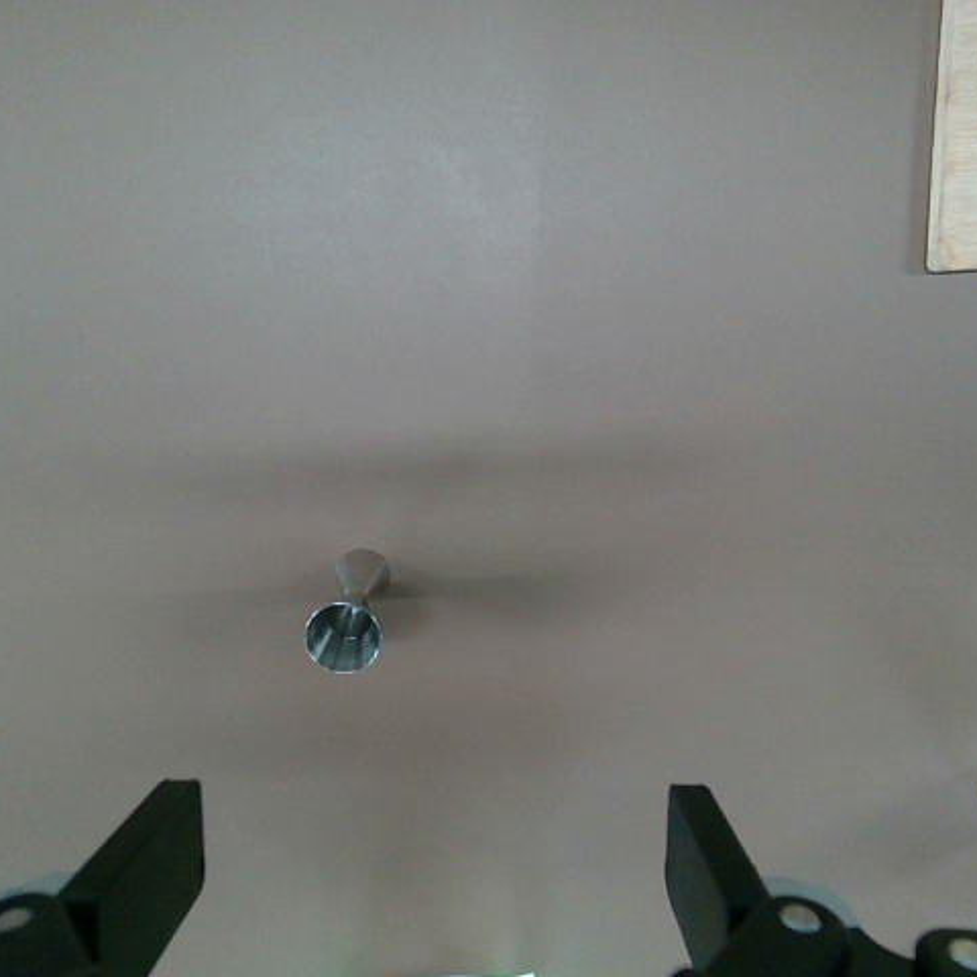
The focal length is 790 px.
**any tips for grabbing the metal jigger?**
grip it gently around the narrow middle so it doesn't slip or roll away.

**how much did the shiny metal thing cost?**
i can't tell its price from a photo.

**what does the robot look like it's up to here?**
it seems to be getting ready to pick up something from the table with its open gripper.

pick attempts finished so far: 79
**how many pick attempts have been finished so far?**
79 pick attempts have been finished so far.

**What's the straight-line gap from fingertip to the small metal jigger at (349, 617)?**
About 0.338 metres.

